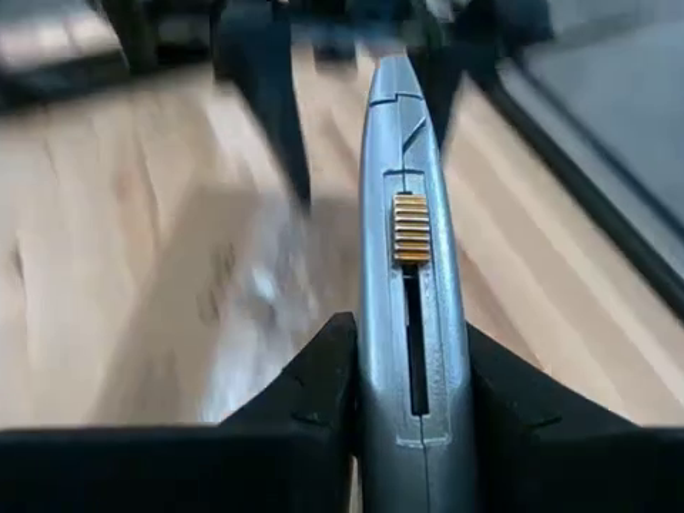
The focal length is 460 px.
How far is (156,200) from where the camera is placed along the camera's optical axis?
48.2 centimetres

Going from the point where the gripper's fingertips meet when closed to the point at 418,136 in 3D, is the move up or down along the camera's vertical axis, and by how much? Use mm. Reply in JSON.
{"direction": "up", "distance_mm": 43}

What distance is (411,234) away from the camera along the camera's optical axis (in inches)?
3.31

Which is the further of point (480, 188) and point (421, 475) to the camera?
point (480, 188)

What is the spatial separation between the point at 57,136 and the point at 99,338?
268 mm

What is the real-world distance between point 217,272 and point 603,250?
0.38m

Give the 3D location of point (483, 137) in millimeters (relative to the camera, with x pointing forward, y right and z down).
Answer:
(537, 167, -140)

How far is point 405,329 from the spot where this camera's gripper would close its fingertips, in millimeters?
31

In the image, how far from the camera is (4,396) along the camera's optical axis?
376 mm

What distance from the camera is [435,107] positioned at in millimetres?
215

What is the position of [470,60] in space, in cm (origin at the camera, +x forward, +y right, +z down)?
(22.2, 6.3, -9.6)

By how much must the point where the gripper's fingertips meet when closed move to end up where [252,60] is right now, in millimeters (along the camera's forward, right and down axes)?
(89, -52, -102)

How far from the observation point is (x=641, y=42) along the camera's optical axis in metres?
2.03

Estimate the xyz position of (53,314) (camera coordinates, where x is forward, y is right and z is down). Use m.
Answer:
(0.414, -0.256, 0.051)

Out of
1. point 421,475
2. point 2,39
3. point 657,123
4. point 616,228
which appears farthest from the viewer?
point 657,123

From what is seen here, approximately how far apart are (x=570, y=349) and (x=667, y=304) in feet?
0.37

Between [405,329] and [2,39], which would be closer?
[405,329]

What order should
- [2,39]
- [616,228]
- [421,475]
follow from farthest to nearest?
1. [2,39]
2. [616,228]
3. [421,475]

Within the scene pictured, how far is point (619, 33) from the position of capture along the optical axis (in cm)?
206.6

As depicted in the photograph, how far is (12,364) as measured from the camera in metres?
0.39

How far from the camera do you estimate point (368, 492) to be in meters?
0.07

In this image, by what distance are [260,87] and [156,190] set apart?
1.089 feet

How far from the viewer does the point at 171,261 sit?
44.4 cm

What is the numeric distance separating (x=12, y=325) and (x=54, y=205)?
132 mm

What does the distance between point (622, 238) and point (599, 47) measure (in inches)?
79.07

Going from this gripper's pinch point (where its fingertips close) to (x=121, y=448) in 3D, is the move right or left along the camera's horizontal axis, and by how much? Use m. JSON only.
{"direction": "left", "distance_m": 0.030}

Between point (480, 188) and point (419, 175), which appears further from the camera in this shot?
point (480, 188)
